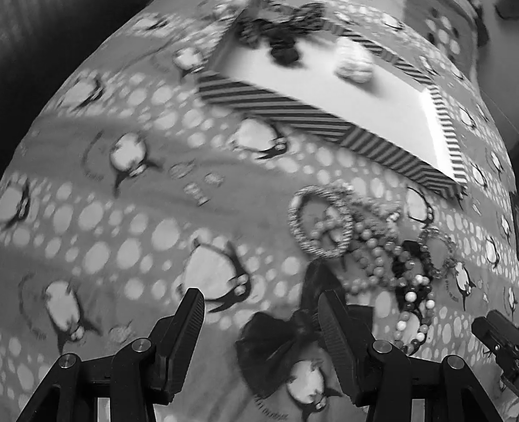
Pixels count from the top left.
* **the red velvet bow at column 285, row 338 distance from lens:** 0.158 m
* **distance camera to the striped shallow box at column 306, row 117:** 0.230 m
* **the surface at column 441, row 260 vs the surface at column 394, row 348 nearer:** the surface at column 394, row 348
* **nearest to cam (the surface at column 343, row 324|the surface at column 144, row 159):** the surface at column 343, row 324
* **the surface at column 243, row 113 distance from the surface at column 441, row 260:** 0.267 m
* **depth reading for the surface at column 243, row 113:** 0.243 m
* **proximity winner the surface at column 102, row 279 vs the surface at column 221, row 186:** the surface at column 102, row 279
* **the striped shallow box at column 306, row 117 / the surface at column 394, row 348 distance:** 0.208 m
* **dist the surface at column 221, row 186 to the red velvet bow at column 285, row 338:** 0.124 m
